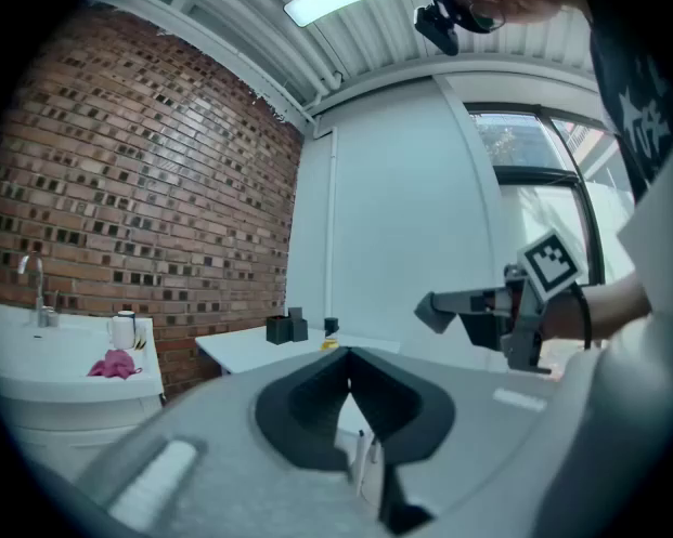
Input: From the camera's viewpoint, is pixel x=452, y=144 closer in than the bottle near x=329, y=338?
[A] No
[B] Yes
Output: A
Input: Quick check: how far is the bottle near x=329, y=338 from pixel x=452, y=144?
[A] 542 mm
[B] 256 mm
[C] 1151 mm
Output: C
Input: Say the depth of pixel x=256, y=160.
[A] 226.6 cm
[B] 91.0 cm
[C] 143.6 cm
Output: B
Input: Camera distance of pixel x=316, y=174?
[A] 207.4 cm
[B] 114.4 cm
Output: B
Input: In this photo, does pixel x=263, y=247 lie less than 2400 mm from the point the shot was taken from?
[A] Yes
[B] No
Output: A
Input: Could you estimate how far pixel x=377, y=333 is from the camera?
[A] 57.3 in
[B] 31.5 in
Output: B
